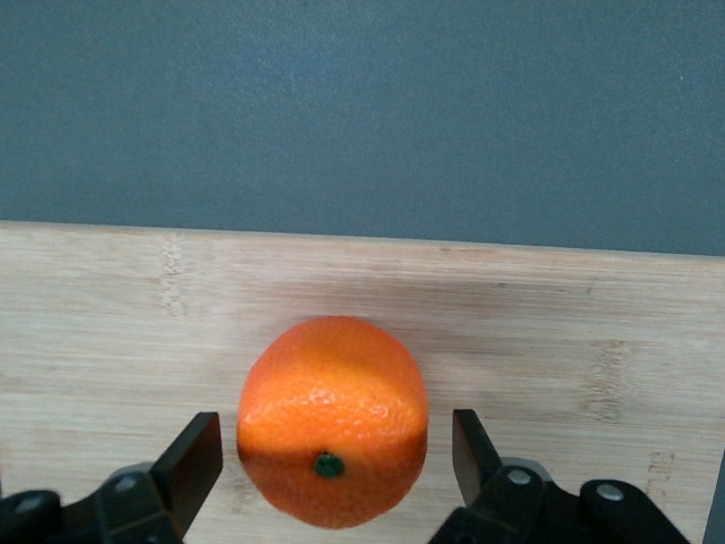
| in-plane offset from the gripper axis to the wooden cutting board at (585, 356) | Right by 10.1 cm, up by 2.8 cm |
| remaining fingertip advance to the wooden cutting board | 1.9 cm |
| jaw tip to the orange distance | 3.9 cm |
